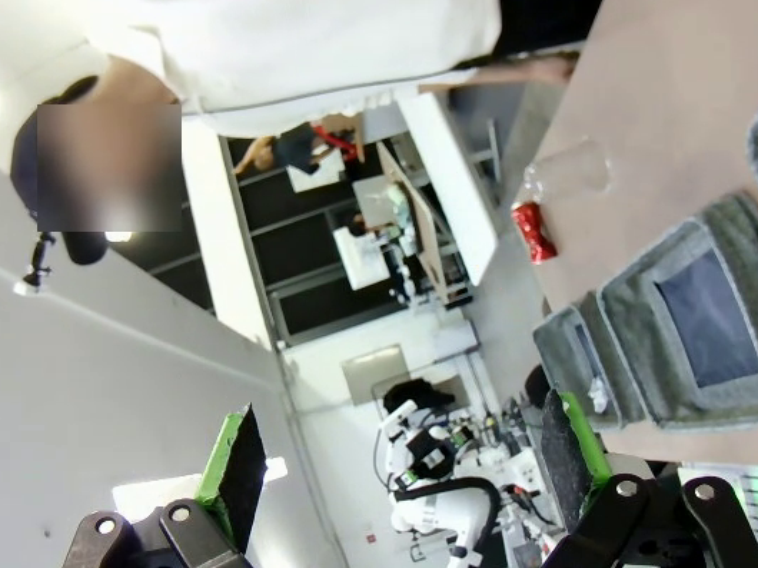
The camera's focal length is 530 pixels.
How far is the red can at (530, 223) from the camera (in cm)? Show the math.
True size ≈ 12.3 cm
Endpoints: (521, 201), (546, 259)
Apparent size = sqrt((546 - 521)^2 + (259 - 201)^2) = 63 px
Depth = focal length * true size / apparent size = 530 * 12.3 / 63 = 103.5 cm
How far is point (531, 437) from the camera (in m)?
2.282
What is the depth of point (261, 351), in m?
5.168
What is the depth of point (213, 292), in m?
5.166
